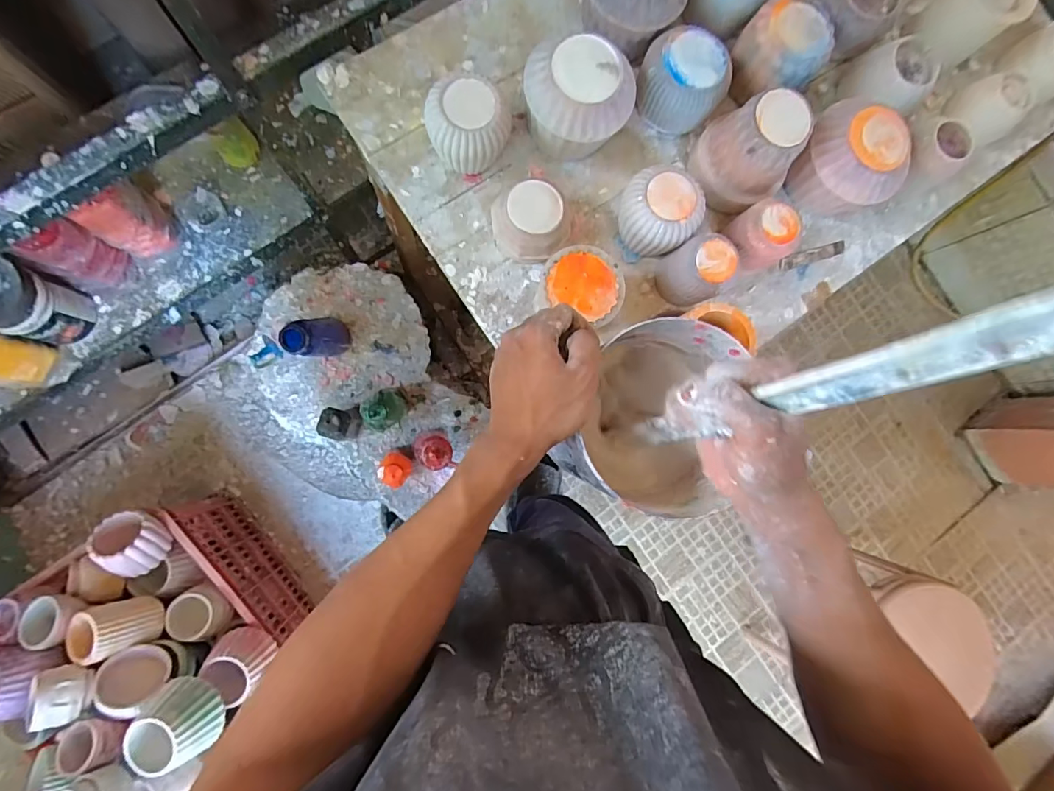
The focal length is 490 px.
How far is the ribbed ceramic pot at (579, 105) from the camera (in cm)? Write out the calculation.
Edges: (578, 33), (578, 160)
Actual size ≈ 15.1 cm
Size in pixels = 160 - 33 = 127 px
Distance = focal length * actual size / size in pixels = 490 * 15.1 / 127 = 58.3 cm
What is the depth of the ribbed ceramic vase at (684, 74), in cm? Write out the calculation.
Edges: (680, 25), (680, 136)
Actual size ≈ 13.9 cm
Size in pixels = 136 - 25 = 111 px
Distance = focal length * actual size / size in pixels = 490 * 13.9 / 111 = 61.4 cm
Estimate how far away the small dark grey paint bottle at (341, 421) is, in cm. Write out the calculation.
Edges: (316, 424), (362, 424)
Actual size ≈ 8.1 cm
Size in pixels = 362 - 316 = 46 px
Distance = focal length * actual size / size in pixels = 490 * 8.1 / 46 = 86.3 cm
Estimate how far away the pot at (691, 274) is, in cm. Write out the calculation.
Edges: (660, 296), (735, 246)
Actual size ≈ 11.1 cm
Size in pixels = sqrt((735 - 660)^2 + (296 - 246)^2) = 90 px
Distance = focal length * actual size / size in pixels = 490 * 11.1 / 90 = 60.4 cm
